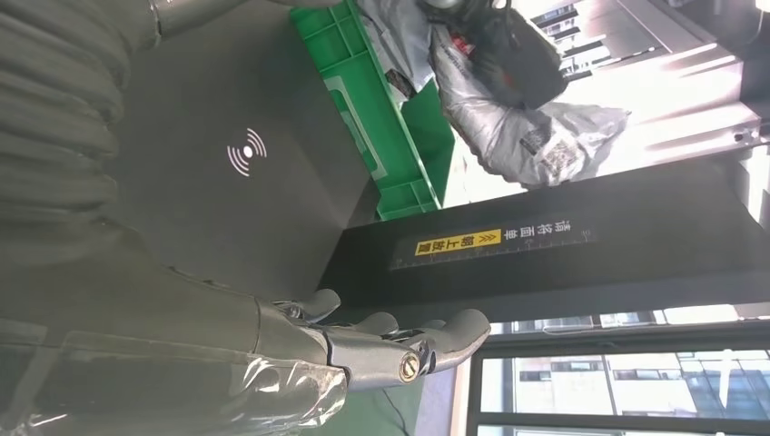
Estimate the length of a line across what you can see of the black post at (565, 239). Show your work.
Real size ≈ 40.6 cm
Opposite edges: (331, 258), (759, 225)
Size in the image = sqrt((759 - 331)^2 + (258 - 225)^2) = 429 px
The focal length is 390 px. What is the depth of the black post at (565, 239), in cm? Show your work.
Distance from the camera = focal length * real size / size in the image = 390 * 40.6 / 429 = 36.9 cm
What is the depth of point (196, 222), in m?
0.34
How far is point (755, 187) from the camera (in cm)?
31.8
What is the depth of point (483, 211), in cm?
44.3
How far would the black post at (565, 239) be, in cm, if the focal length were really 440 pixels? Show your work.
Distance from the camera = focal length * real size / size in the image = 440 * 40.6 / 429 = 41.6 cm
